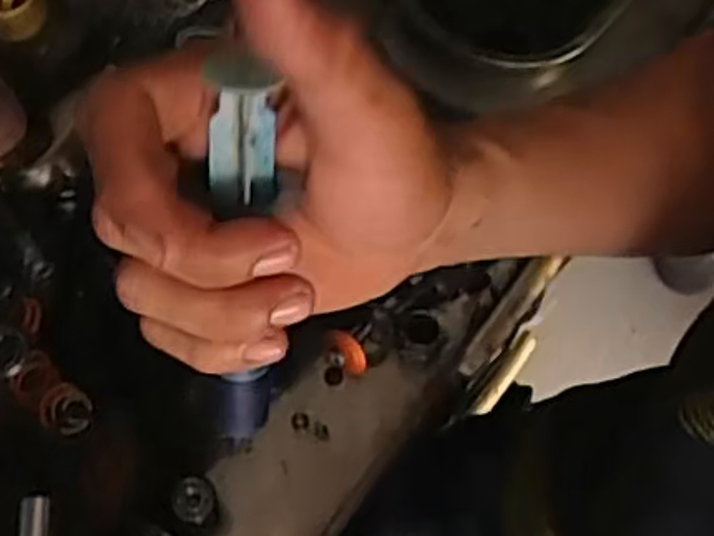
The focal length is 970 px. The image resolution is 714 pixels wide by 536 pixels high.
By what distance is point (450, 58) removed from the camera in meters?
0.654

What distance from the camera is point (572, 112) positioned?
1.205ft

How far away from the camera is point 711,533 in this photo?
36.9 centimetres

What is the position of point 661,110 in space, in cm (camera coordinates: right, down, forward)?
(11.9, -6.3, 38.8)

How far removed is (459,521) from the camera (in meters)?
0.703

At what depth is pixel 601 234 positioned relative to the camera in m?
0.379

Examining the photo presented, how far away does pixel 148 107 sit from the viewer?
24.5cm

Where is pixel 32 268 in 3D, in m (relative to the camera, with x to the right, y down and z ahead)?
(-0.207, 0.000, 0.601)

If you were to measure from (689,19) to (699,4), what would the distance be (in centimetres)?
1.2

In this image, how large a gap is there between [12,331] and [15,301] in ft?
0.065

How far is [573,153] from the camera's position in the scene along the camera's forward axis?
356 mm

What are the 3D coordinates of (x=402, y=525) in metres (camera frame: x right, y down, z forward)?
(0.031, 0.188, 0.743)

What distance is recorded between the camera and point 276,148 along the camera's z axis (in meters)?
0.271

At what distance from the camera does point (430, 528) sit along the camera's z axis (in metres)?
0.723
